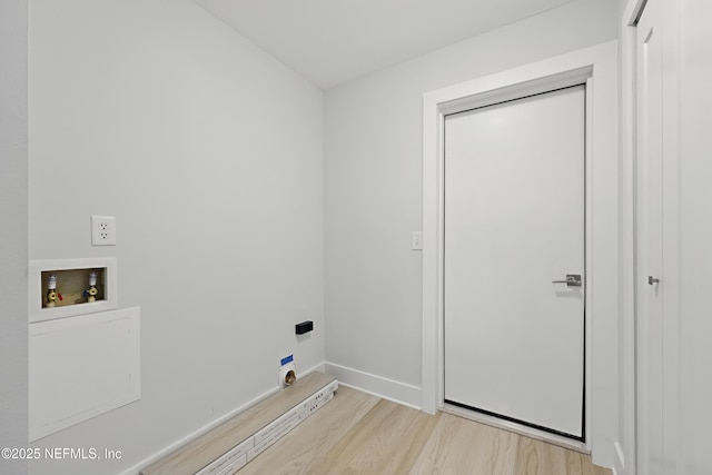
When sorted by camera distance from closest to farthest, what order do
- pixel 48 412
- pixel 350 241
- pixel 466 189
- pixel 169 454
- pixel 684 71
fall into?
pixel 684 71, pixel 48 412, pixel 169 454, pixel 466 189, pixel 350 241

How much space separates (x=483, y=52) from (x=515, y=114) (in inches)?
16.5

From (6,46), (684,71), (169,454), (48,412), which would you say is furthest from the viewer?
(169,454)

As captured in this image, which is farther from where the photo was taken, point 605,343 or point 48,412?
point 605,343

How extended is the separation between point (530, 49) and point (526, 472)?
2210mm

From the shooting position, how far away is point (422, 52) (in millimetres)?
2006

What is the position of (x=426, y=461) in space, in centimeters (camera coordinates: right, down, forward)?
(37, 116, 155)

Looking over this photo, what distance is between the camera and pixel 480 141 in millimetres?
1919

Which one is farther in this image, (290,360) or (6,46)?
(290,360)

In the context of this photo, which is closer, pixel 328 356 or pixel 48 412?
pixel 48 412

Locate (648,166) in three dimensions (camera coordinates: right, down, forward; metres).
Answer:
(1.13, -0.28, 1.16)

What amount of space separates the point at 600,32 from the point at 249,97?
1.94 metres

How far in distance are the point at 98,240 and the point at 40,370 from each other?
0.51 meters

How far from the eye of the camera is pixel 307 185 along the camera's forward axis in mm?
2342

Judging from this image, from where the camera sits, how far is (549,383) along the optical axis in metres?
1.71

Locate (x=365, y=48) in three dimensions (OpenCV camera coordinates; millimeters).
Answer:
(62, -1243, 1966)

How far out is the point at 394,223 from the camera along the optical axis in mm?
2141

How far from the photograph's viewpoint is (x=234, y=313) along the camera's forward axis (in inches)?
70.7

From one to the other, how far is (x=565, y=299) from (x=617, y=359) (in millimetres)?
344

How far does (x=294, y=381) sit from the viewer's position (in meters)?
2.15

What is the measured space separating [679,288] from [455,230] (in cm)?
118

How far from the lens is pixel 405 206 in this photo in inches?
82.3

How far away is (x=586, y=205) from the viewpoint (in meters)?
1.59
